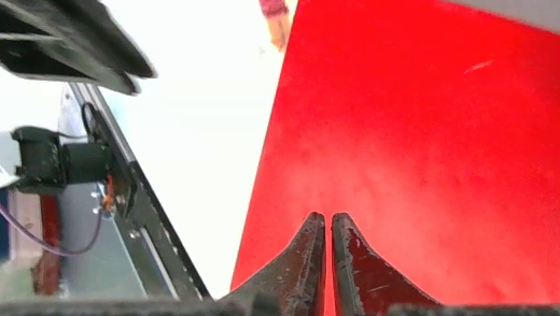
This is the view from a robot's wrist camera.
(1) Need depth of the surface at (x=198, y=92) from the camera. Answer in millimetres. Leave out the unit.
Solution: 513
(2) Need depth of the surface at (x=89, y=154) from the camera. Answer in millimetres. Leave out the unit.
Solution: 719
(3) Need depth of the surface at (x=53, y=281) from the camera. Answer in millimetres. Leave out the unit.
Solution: 1089
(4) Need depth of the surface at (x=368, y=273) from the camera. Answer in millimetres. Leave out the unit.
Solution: 91
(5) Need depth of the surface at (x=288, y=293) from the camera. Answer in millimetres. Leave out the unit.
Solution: 83
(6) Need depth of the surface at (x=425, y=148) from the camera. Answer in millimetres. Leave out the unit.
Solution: 197
